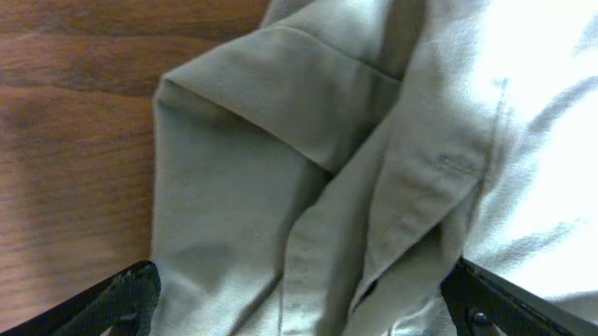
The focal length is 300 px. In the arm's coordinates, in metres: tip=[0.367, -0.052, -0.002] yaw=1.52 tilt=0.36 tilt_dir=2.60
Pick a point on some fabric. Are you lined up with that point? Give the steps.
Fabric: pixel (377, 136)
Spot straight below the gripper: (298, 275)
Error right in the image ≈ 0.024 m
Error up in the image ≈ 0.043 m
Image right, in the arm's axes = (cos(yaw), sin(yaw)) = (cos(1.52), sin(1.52)) = (0.051, 0.999)
Image up, in the arm's axes = (-sin(yaw), cos(yaw)) = (-0.999, 0.051)
Move = error right × image right + error up × image up = 0.024 × (0.051, 0.999) + 0.043 × (-0.999, 0.051) = (-0.042, 0.026) m
New position = tip + move = (0.367, -0.052) + (-0.042, 0.026) = (0.325, -0.026) m
Length of the move = √((-0.042)² + 0.026²) = 0.049 m
Lined up (within 0.02 m)? 0.049 ≥ 0.02, so no
